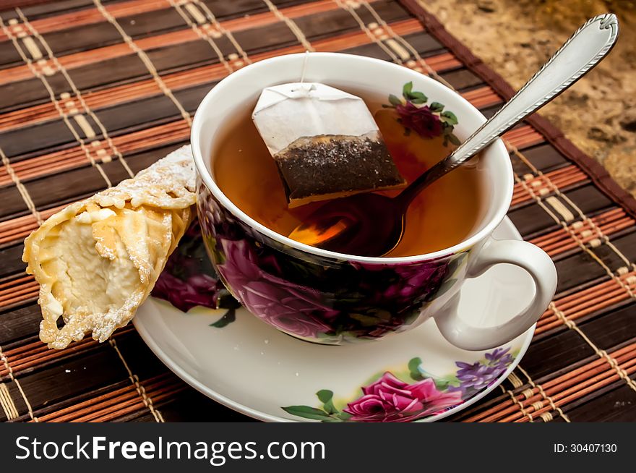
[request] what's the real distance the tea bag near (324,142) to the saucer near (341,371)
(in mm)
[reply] 81 millimeters
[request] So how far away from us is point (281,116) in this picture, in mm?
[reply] 372 millimeters
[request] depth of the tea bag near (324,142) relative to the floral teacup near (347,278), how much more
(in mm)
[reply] 59 millimeters
